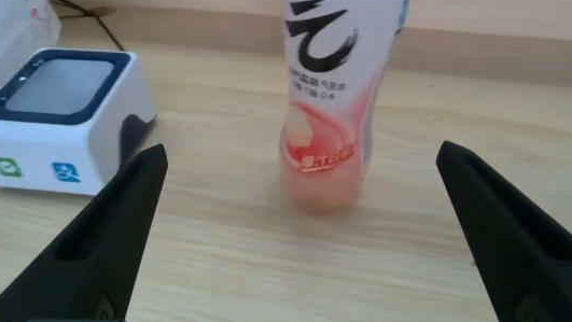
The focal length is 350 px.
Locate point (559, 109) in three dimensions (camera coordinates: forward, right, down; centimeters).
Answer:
(38.7, 29.6, -5.6)

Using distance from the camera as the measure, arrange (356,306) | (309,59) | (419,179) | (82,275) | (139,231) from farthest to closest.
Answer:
(419,179), (356,306), (309,59), (139,231), (82,275)

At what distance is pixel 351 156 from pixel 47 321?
7.55 inches

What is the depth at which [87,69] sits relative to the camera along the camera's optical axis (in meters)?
0.30

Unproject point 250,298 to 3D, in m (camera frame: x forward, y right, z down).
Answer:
(0.229, -0.024, 0.091)

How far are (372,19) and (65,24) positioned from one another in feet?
1.85

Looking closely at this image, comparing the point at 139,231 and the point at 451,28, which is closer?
the point at 139,231

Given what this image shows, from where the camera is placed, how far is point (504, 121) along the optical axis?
1.214 feet

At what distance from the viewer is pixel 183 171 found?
12.24 inches

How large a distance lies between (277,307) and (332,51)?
0.16m

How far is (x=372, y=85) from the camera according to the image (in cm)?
19.2

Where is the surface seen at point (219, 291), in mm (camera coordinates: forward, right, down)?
(232, -45, 87)

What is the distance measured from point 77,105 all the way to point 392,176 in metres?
0.26

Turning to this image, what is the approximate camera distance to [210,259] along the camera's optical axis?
0.25 meters

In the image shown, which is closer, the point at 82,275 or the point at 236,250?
the point at 82,275

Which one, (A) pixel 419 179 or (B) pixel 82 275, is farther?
(A) pixel 419 179

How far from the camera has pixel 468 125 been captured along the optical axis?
364 mm

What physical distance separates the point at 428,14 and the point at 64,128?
478mm

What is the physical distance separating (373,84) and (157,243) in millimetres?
187

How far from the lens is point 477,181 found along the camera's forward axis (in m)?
0.10

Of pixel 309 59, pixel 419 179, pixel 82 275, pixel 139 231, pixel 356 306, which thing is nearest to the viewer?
pixel 82 275

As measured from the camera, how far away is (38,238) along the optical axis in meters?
0.26

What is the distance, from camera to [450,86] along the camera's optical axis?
416 millimetres
